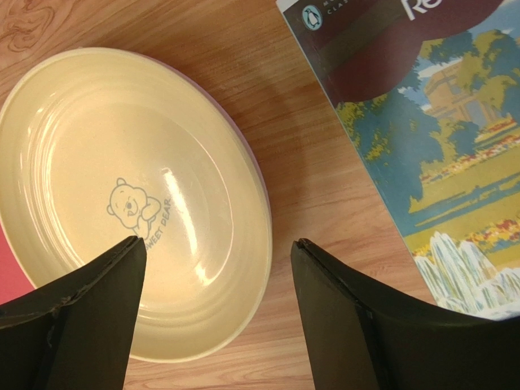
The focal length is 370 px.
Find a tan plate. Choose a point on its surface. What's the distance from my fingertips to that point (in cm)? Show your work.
Where the fingertips would meet: at (215, 244), depth ≈ 14.9 cm
Tan plate: at (122, 161), depth ≈ 22.8 cm
Ahead = object depth − fingertip depth = 22.8 − 14.9 = 7.9 cm
Right of the fingertips ≈ -5.9 cm
Down from the fingertips ≈ -4.2 cm
Total distance = √(ahead² + right² + down²) = √(7.9² + (-5.9)² + (-4.2)²) = 10.7 cm
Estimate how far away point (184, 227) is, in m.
0.23
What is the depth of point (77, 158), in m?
0.24
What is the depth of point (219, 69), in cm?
20.6
